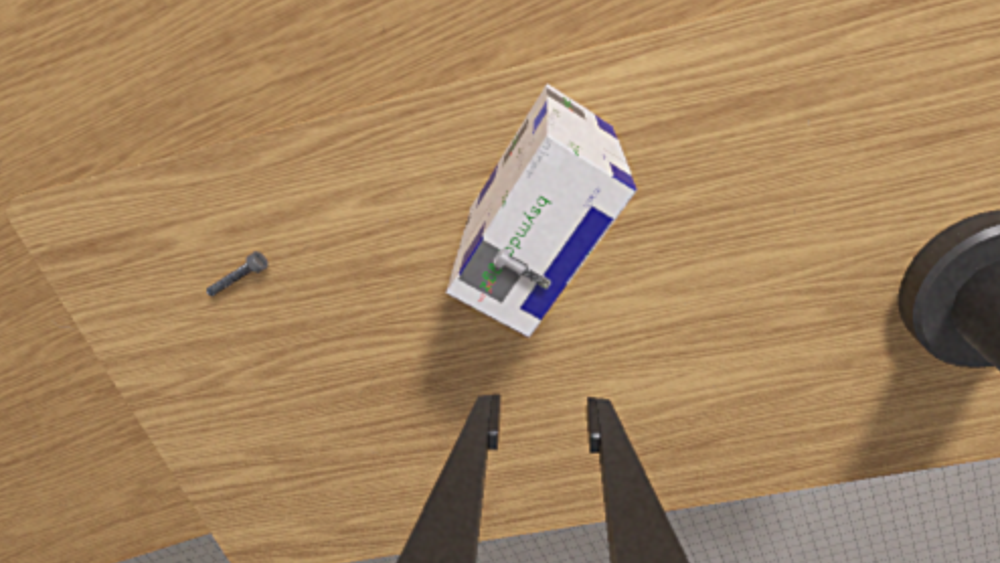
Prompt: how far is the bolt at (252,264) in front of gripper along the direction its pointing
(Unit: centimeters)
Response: 17.5 cm

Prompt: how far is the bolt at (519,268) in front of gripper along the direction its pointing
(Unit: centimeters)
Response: 8.0 cm

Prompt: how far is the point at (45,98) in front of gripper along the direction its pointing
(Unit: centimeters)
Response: 18.9 cm

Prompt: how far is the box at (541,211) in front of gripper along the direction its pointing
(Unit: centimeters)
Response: 8.6 cm

